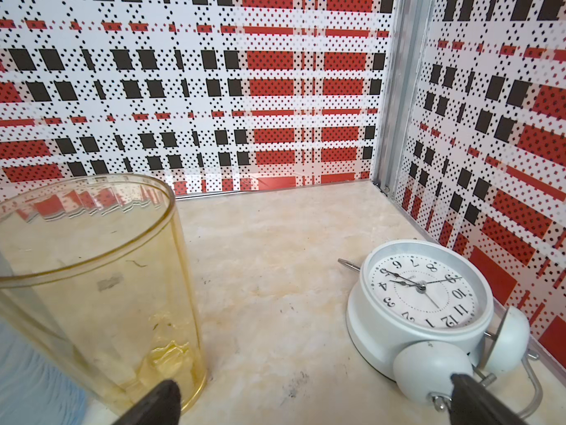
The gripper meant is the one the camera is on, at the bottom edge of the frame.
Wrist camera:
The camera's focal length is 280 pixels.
Right now, the white alarm clock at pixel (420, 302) is 0.16 m from the gripper tips.
